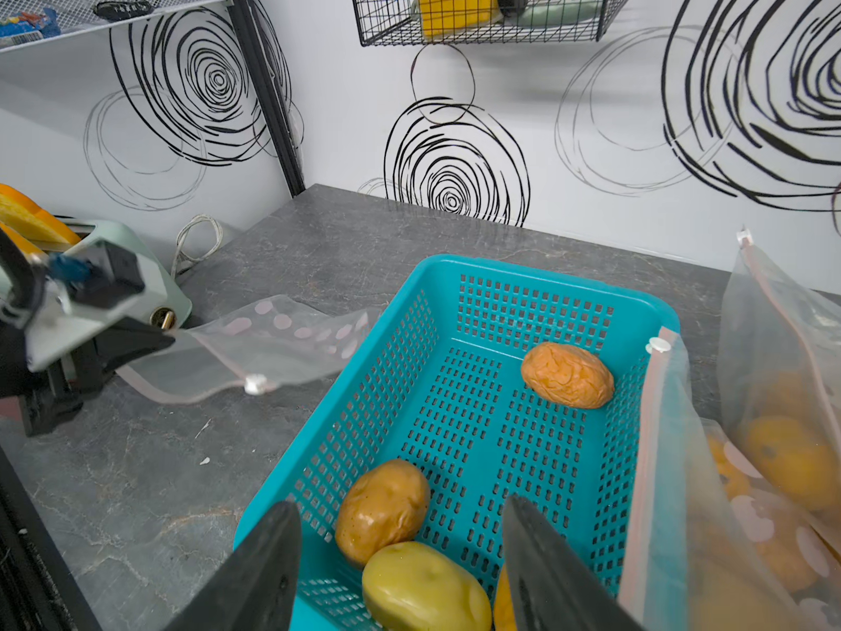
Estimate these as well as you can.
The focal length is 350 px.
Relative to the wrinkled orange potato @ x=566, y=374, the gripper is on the left.
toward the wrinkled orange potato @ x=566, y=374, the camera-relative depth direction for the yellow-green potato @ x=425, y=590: farther
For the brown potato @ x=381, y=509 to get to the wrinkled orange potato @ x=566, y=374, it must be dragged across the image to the right.
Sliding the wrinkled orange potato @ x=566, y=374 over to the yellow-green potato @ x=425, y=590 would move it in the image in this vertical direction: down.
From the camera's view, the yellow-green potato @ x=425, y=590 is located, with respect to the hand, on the right.
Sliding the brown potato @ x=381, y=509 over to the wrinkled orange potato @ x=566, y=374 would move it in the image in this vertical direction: up.
